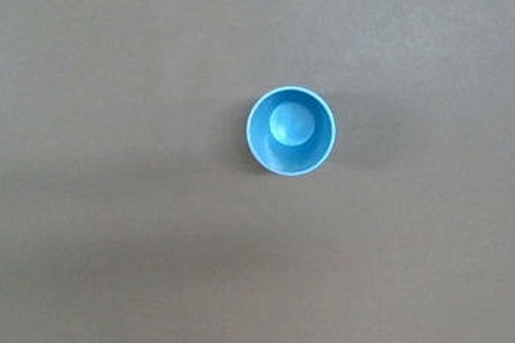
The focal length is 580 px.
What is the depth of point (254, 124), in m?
0.577
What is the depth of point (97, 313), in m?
0.640
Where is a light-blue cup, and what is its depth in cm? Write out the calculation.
Position in the image: (290, 124)
Edge pixels: (291, 85), (291, 175)
Span in pixels = 175 - 85 = 90 px
True span ~ 8.8 cm
Depth = focal length * true span / span in pixels = 580 * 8.8 / 90 = 56.7 cm
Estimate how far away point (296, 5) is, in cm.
59.0
